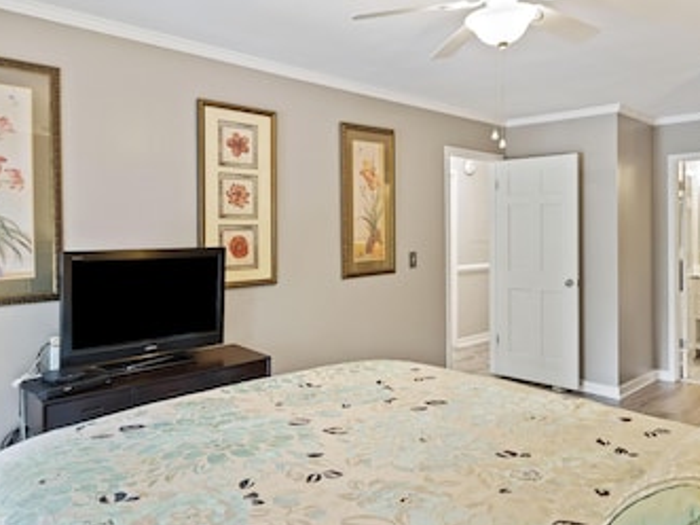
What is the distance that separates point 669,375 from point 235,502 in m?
5.21

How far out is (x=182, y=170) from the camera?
3.35m

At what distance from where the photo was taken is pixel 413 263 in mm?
4699

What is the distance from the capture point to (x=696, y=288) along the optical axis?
20.9 feet

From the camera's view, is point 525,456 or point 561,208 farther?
point 561,208

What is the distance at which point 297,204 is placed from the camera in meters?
3.90

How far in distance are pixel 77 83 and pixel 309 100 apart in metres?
1.47

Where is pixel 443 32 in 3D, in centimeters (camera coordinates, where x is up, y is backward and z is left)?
(121, -306, -49)

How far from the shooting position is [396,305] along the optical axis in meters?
4.57

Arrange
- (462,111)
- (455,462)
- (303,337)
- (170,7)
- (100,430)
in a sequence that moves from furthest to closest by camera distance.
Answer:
(462,111) → (303,337) → (170,7) → (100,430) → (455,462)

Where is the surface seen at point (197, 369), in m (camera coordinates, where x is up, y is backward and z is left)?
(-0.51, -2.98, 0.73)

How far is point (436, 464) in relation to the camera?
1.53m

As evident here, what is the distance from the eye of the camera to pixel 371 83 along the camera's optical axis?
4.18m

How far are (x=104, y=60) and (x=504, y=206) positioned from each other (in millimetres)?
3650

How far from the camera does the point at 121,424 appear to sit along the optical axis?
6.18ft

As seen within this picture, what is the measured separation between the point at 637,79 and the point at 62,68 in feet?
11.6

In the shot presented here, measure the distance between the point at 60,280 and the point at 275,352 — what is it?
4.61 ft

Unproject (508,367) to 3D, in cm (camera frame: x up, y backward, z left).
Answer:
(-96, -557, -149)

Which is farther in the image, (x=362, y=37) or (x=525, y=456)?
(x=362, y=37)

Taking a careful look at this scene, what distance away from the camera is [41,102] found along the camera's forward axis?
2.84 m

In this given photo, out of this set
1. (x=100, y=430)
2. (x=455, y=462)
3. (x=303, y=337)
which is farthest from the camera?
(x=303, y=337)

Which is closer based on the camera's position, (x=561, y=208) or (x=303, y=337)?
(x=303, y=337)

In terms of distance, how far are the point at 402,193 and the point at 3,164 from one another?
2.71 meters
